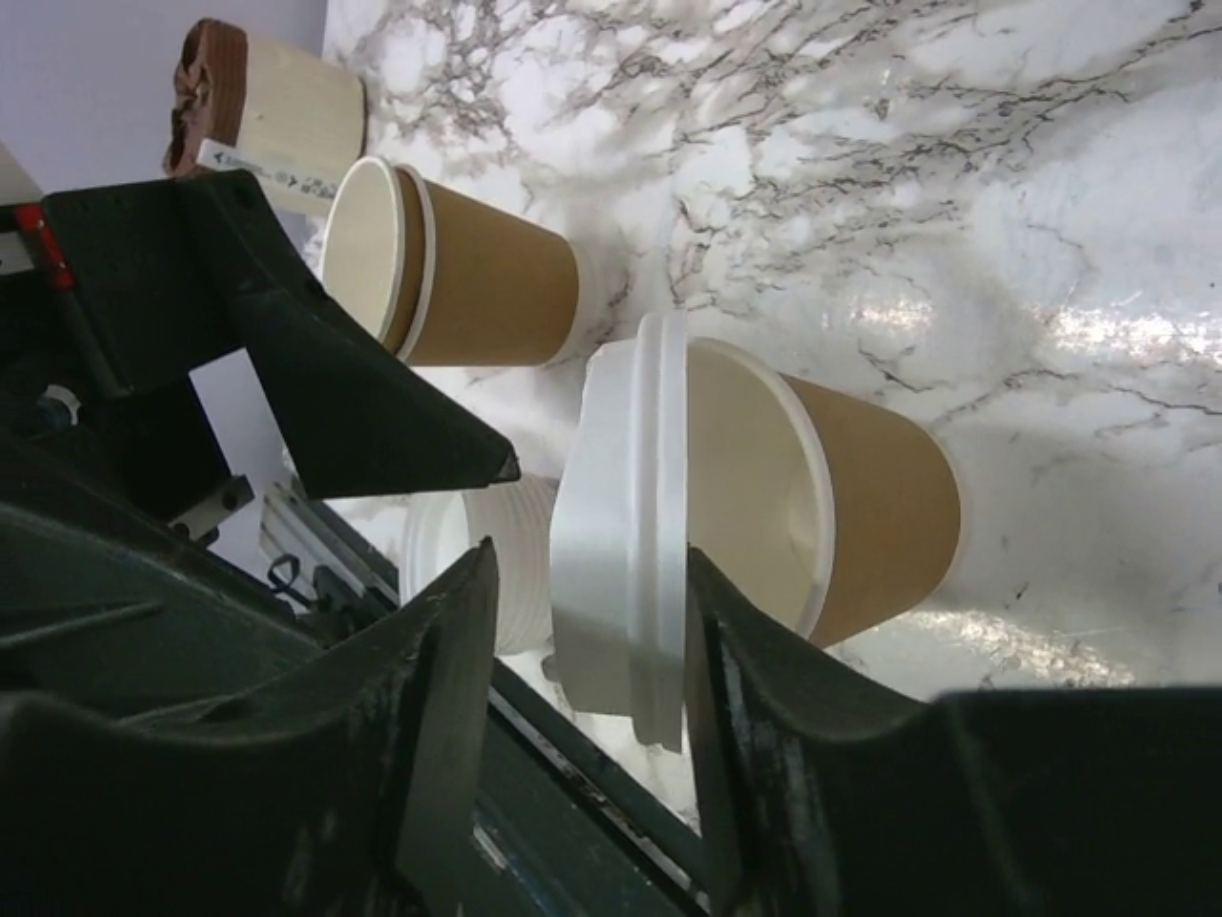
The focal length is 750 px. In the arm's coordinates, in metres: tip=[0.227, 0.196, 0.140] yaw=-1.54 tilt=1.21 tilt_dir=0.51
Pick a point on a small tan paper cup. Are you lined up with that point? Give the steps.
Small tan paper cup: pixel (869, 505)
Spot straight below the gripper: (922, 551)
Gap right in the image: about 0.024 m (measured parallel to the ground, though from here the point appears left of the landing spot)
Gap up in the image: about 0.011 m
Image right, in the arm's axes = (cos(yaw), sin(yaw)) = (cos(-1.54), sin(-1.54)) = (0.031, -1.000)
Image up, in the arm's axes = (-sin(yaw), cos(yaw)) = (1.000, 0.031)
Move = gap right * image right + gap up * image up = 0.024 * (0.031, -1.000) + 0.011 * (1.000, 0.031) = (0.012, -0.024) m
Target = tip + move = (0.227, 0.196) + (0.012, -0.024) = (0.239, 0.172) m
Length of the move = sqrt(0.012^2 + (-0.024)^2) = 0.027 m
Lined up (within 0.02 m)? 0.027 >= 0.02, so no
